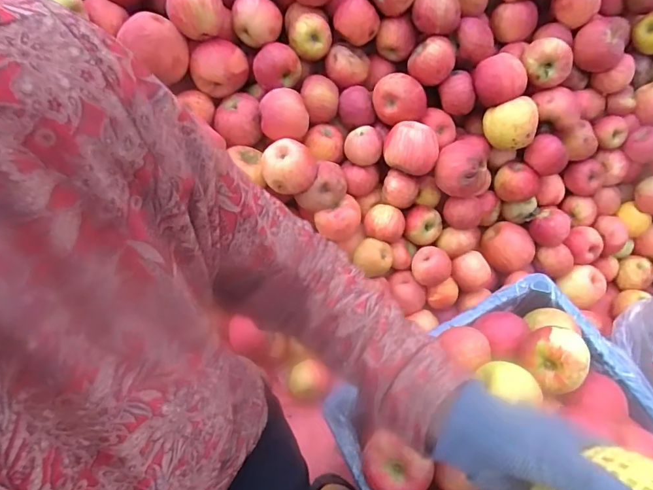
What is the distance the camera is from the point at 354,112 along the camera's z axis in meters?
0.751

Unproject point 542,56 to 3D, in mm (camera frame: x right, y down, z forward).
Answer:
(354, -308, 692)

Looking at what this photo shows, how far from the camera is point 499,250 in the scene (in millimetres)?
791

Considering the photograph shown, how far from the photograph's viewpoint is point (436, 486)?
1.397ft

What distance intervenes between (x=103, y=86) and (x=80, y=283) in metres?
0.084

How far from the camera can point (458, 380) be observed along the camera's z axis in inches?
11.56

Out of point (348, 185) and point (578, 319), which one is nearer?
point (578, 319)

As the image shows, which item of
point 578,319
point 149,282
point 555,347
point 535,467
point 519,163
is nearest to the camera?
point 149,282

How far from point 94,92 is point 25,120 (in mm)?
26

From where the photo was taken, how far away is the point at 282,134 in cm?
72.6

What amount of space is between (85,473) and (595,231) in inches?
33.43

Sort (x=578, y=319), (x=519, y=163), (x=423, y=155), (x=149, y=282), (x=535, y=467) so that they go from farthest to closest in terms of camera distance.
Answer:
(x=519, y=163), (x=423, y=155), (x=578, y=319), (x=535, y=467), (x=149, y=282)

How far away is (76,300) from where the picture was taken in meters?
0.208

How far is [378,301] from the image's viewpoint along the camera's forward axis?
1.176ft

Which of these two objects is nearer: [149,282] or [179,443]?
[149,282]

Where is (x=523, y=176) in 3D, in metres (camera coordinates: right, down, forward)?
(0.352, -0.121, 0.753)

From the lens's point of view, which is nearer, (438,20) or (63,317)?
(63,317)

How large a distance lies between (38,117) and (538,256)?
80.1 cm

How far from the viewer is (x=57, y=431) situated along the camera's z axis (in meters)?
0.215

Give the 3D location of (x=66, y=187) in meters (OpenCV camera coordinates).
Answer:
(-0.105, -0.023, 0.195)

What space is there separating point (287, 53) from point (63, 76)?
59.7 cm

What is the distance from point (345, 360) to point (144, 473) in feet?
0.509

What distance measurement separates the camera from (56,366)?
198 millimetres
